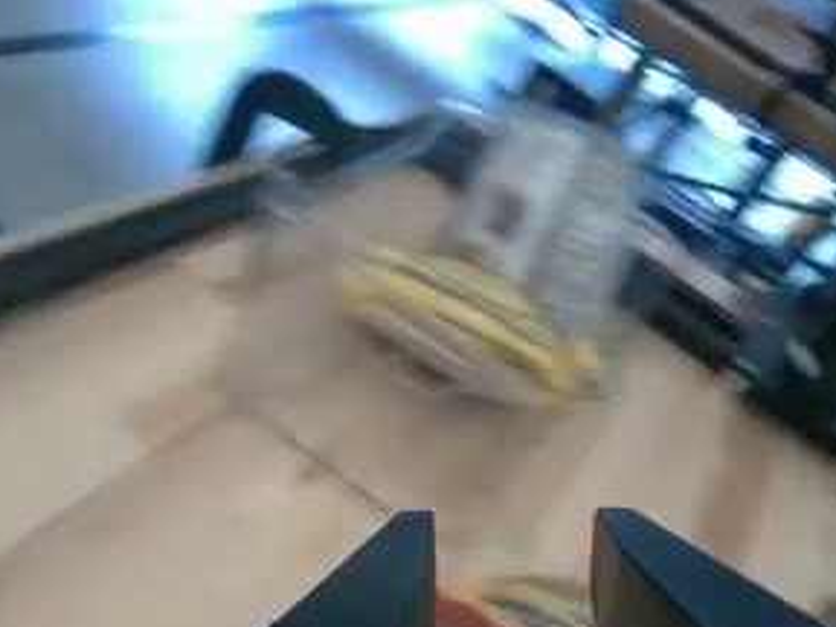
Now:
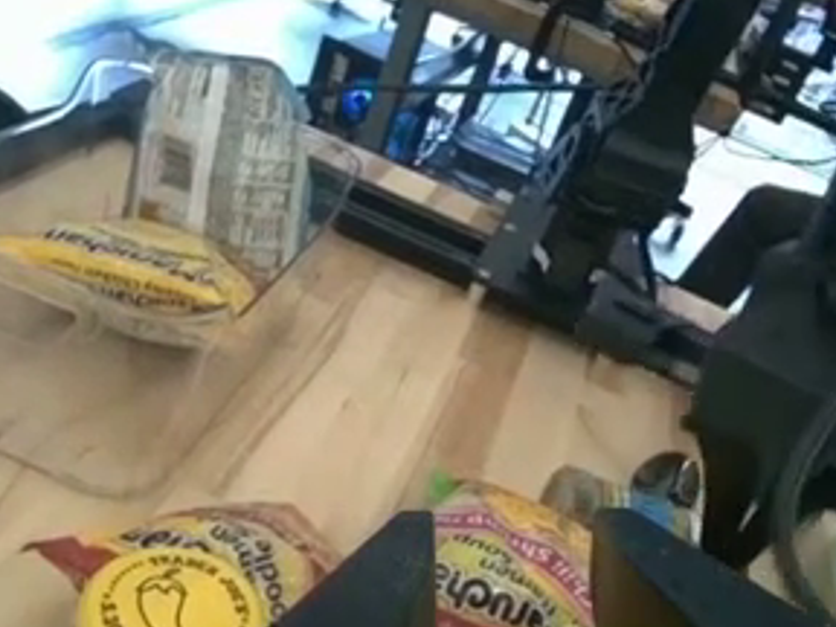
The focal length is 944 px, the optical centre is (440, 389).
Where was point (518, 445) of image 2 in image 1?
[775, 553]
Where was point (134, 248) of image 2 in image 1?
[474, 296]
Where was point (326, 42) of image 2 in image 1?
[537, 68]
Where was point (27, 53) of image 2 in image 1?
[234, 24]
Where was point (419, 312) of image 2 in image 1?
[679, 391]
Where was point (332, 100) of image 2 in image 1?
hidden
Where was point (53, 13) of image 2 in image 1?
out of view
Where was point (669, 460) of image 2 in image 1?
out of view
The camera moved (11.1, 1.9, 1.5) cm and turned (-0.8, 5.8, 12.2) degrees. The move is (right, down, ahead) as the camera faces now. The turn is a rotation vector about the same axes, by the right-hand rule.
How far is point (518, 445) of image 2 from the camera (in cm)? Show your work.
In image 1: (775, 553)
Lens distortion: small
With the camera's turn undone = (775, 553) rotated by (0.8, -5.8, -12.2) degrees = (695, 473)
Disparity in x = 695 − 518 = 177 px
Pixels from centre = 695 − 440 = 255 px
Depth = (focal length × move right − pixels from centre × move ahead) ÷ disparity = (944 × 11.1 − 255 × 1.5) ÷ 177 = (10478.4 − 382.5) ÷ 177 = 10095.9 ÷ 177 = 57.0 cm
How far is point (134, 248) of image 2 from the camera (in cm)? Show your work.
In image 1: (474, 296)
Lens distortion: small
With the camera's turn undone = (474, 296) rotated by (0.8, -5.8, -12.2) degrees = (357, 288)
Disparity in x = 357 − 134 = 223 px
Pixels from centre = 357 − 440 = -83 px
Depth = (focal length × move right − pixels from centre × move ahead) ÷ disparity = (944 × 11.1 − (-83) × 1.5) ÷ 223 = (10478.4 − (-124.5)) ÷ 223 = 10602.9 ÷ 223 = 47.5 cm
